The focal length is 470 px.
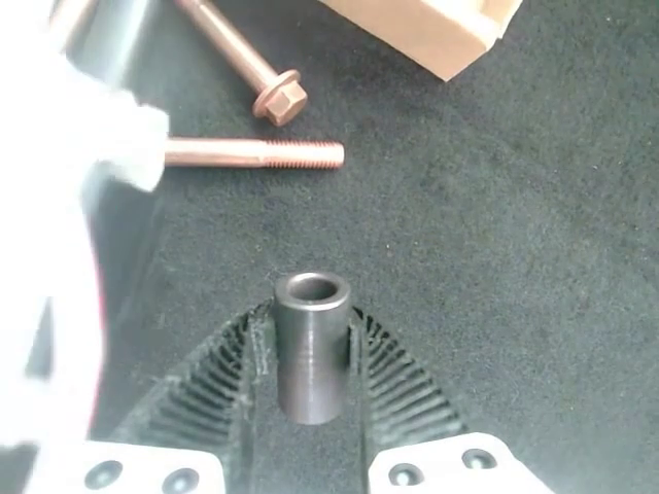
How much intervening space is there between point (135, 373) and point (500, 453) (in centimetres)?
14.2

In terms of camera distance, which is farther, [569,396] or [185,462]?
[569,396]

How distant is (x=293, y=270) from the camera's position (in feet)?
0.596

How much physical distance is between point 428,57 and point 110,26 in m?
0.109

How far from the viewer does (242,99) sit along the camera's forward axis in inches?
6.94

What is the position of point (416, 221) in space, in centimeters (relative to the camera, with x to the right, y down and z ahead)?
(3.6, -0.7, 18.6)

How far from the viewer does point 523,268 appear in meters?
0.192

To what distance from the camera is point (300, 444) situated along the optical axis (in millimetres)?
184

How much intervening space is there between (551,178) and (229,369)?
0.507 ft

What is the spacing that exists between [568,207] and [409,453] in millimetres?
152

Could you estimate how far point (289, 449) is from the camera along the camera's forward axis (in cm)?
18.3

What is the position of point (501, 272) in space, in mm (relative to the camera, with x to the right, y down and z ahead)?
(72, 13, 191)

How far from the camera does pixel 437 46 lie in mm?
159

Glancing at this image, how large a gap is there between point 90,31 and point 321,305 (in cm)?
12.1

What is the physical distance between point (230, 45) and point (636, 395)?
0.218 metres

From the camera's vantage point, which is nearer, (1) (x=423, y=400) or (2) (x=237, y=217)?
(1) (x=423, y=400)

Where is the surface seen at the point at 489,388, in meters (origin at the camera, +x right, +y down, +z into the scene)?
(0.067, 0.061, 0.192)

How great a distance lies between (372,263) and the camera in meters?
0.185

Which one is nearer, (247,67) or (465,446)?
(465,446)

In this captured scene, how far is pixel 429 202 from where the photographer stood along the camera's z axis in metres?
0.186

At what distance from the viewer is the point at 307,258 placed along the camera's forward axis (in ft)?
0.597
